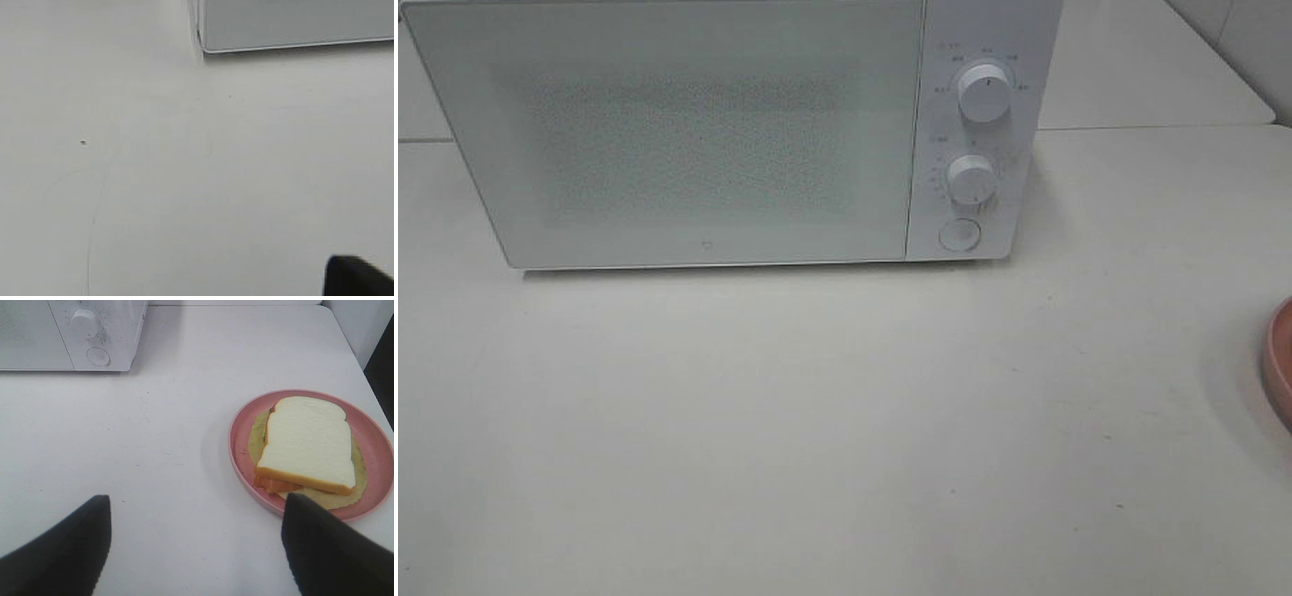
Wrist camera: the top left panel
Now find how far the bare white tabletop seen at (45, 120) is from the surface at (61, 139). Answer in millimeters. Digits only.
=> 28
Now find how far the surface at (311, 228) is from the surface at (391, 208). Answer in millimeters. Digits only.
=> 59
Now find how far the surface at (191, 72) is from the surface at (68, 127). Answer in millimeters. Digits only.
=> 122
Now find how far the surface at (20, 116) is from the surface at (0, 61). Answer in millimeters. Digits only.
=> 82
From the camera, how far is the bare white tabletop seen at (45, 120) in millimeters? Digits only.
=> 514
